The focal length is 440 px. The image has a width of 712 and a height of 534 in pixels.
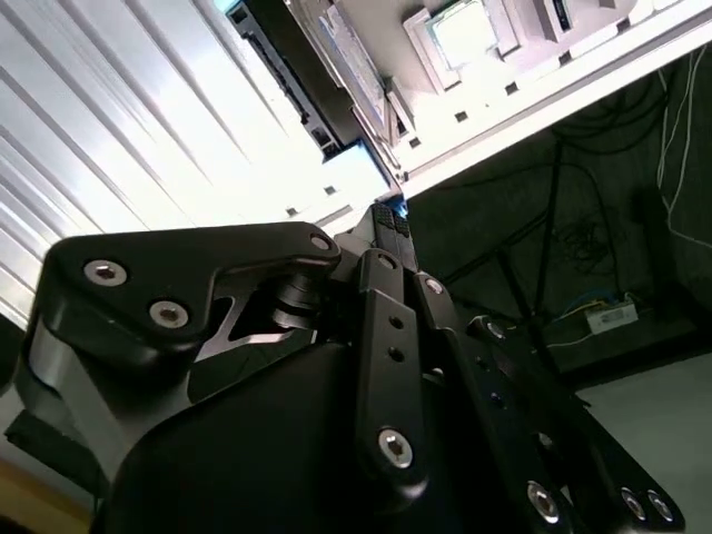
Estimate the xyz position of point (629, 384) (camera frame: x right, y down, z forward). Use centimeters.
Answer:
(94.9, 41.3, 150.6)

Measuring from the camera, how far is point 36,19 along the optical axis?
30.5 cm

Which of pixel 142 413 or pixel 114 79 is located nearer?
pixel 142 413

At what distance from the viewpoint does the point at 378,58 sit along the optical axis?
0.997ft

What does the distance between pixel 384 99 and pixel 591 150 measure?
1.120 meters

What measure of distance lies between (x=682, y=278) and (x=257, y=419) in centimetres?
170.3

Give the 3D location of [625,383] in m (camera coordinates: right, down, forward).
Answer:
(0.943, 0.412, 1.516)

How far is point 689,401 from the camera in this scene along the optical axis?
138.7 cm

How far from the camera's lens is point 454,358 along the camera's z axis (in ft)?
0.313

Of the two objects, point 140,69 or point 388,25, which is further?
point 140,69

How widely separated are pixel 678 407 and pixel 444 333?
1.673 metres

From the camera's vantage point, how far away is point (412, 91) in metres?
0.316

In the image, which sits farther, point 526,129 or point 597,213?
point 597,213

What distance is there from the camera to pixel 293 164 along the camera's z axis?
35.8 cm

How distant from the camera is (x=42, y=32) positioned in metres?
0.310

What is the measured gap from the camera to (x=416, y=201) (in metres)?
1.275

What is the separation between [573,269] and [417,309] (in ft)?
4.662

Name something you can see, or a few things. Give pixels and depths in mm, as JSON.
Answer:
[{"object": "disk", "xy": [339, 57], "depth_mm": 198}]
